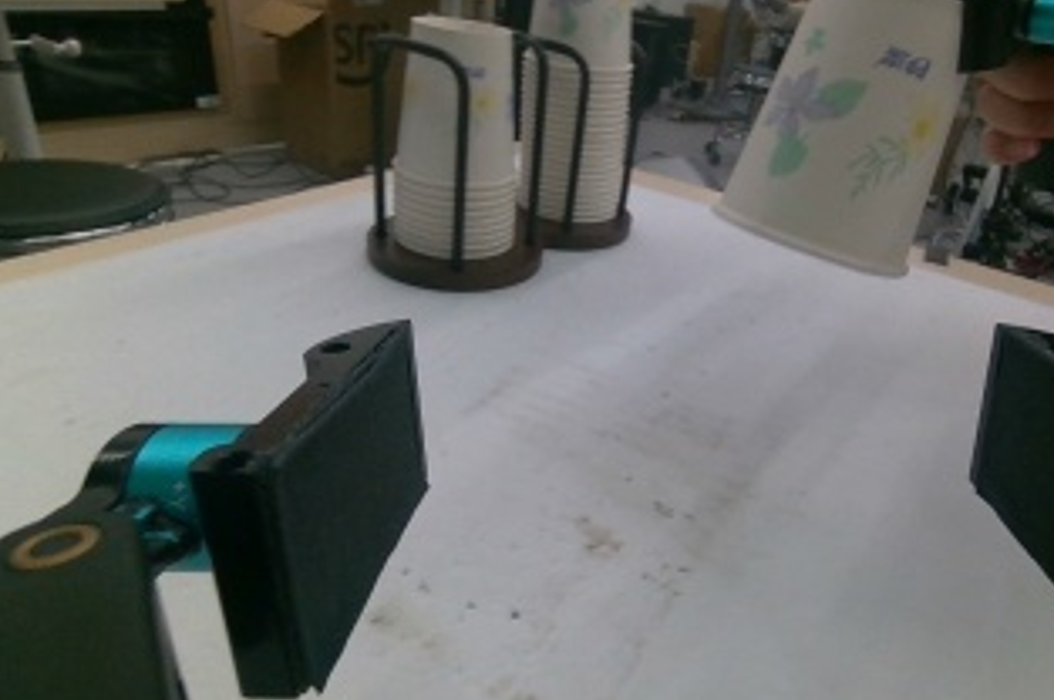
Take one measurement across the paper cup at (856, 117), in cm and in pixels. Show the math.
Real size: about 5.7 cm
Opposite edges: (772, 89), (941, 145)
Apparent size = sqrt((941 - 772)^2 + (145 - 89)^2) = 178 px
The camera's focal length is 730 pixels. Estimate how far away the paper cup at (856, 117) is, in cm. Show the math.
Distance = focal length * real size / apparent size = 730 * 5.7 / 178 = 23.4 cm
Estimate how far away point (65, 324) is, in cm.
33.6
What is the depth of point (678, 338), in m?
0.408
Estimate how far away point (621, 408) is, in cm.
33.6
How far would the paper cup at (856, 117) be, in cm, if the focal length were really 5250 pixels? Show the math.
Distance = focal length * real size / apparent size = 5250 * 5.7 / 178 = 168.1 cm
